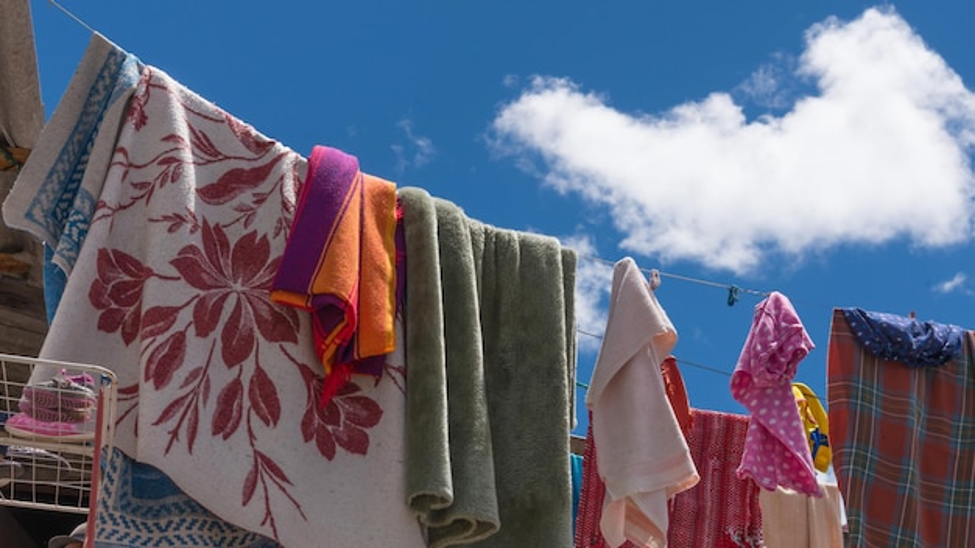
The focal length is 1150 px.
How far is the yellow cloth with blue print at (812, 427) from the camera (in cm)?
343.6
